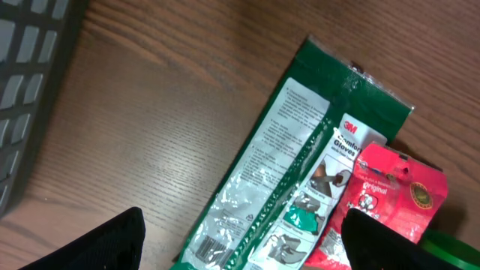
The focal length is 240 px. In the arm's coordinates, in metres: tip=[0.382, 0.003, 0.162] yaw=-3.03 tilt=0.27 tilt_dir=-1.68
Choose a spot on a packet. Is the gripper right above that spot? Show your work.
Packet: pixel (331, 112)
Spot straight below the gripper: (231, 136)
Offset right in the picture ~ 0.102 m
Offset up in the picture ~ 0.027 m
Picture right, in the arm's axes = (cos(yaw), sin(yaw)) = (cos(-3.03), sin(-3.03)) = (-0.994, -0.111)
Picture up, in the arm's axes = (-sin(yaw), cos(yaw)) = (0.111, -0.994)
Move = offset right * picture right + offset up * picture up = 0.102 * (-0.994, -0.111) + 0.027 * (0.111, -0.994) = (-0.098, -0.038) m
New position = tip + move = (0.382, 0.003) + (-0.098, -0.038) = (0.284, -0.035) m
Distance to move = sqrt((-0.098)**2 + (-0.038)**2) = 0.105 m
Lined up (within 0.02 m)? 0.105 >= 0.02, so no
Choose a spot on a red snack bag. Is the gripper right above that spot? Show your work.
Red snack bag: pixel (397, 188)
Spot straight below the gripper: (231, 136)
Offset right in the picture ~ 0.172 m
Offset up in the picture ~ -0.049 m
Picture right, in the arm's axes = (cos(yaw), sin(yaw)) = (cos(-3.03), sin(-3.03)) = (-0.994, -0.111)
Picture up, in the arm's axes = (-sin(yaw), cos(yaw)) = (0.111, -0.994)
Move = offset right * picture right + offset up * picture up = 0.172 * (-0.994, -0.111) + (-0.049) * (0.111, -0.994) = (-0.176, 0.030) m
New position = tip + move = (0.382, 0.003) + (-0.176, 0.030) = (0.206, 0.033) m
Distance to move = sqrt((-0.176)**2 + 0.030**2) = 0.179 m
Lined up (within 0.02 m)? 0.179 >= 0.02, so no
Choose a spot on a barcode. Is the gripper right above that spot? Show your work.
Barcode: pixel (214, 253)
Spot straight below the gripper: (231, 136)
Offset right in the picture ~ -0.021 m
Offset up in the picture ~ -0.136 m
Picture right, in the arm's axes = (cos(yaw), sin(yaw)) = (cos(-3.03), sin(-3.03)) = (-0.994, -0.111)
Picture up, in the arm's axes = (-sin(yaw), cos(yaw)) = (0.111, -0.994)
Move = offset right * picture right + offset up * picture up = -0.021 * (-0.994, -0.111) + (-0.136) * (0.111, -0.994) = (0.006, 0.138) m
New position = tip + move = (0.382, 0.003) + (0.006, 0.138) = (0.388, 0.141) m
Distance to move = sqrt(0.006**2 + 0.138**2) = 0.138 m
Lined up (within 0.02 m)? 0.138 >= 0.02, so no
